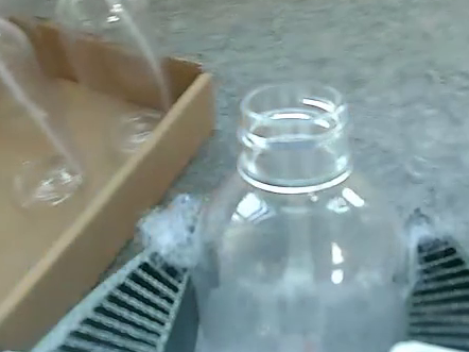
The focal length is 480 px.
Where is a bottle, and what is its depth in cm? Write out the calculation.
Position in the image: (302, 271)
Edge pixels: (201, 244), (406, 251)
Size in the image = √((406 − 201)² + (251 − 244)²) = 205 px
Actual size ≈ 4.7 cm
Distance = focal length × actual size ÷ size in the image = 480 × 4.7 ÷ 205 = 11.0 cm
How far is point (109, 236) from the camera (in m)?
0.214
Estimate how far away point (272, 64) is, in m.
0.315
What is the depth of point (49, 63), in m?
0.315
